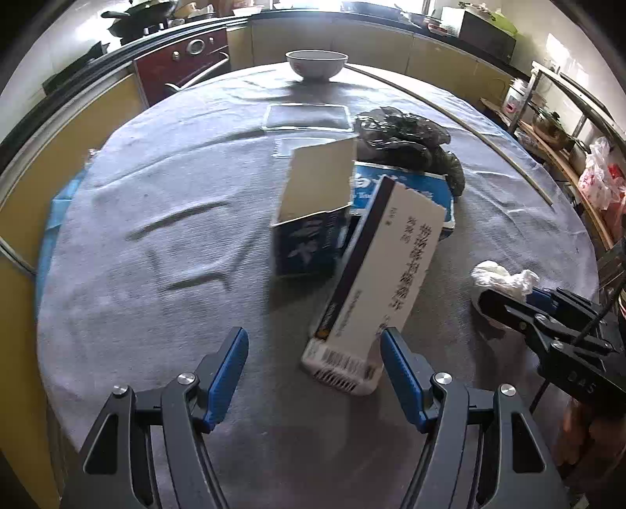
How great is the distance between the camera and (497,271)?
138 millimetres

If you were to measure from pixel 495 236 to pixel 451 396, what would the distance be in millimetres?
201

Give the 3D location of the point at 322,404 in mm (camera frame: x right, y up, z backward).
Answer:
(6, -78, -123)

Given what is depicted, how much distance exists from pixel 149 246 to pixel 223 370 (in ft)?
0.485

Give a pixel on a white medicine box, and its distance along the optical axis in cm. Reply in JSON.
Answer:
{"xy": [376, 290], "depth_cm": 12.5}

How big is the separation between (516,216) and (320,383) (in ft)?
0.926

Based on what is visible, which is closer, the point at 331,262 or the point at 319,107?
the point at 331,262

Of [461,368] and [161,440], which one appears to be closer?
[161,440]

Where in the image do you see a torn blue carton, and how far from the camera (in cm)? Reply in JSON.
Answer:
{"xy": [313, 231], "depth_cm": 11.3}

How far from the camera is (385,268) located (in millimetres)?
125

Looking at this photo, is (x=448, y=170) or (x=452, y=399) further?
(x=448, y=170)

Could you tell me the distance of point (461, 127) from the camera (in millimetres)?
304

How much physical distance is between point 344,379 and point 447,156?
8.53 inches

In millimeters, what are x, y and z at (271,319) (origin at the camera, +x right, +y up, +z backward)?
(-26, -32, -147)

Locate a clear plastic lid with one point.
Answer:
(307, 118)

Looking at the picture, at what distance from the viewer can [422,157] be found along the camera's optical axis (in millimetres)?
155

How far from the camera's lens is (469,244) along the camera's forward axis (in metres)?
0.181

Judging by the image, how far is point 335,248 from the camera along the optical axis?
0.447 ft

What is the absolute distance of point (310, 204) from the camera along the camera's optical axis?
0.345 ft

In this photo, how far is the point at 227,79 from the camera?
37.9cm

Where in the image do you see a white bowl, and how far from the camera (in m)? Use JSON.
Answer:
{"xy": [316, 65], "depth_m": 0.310}
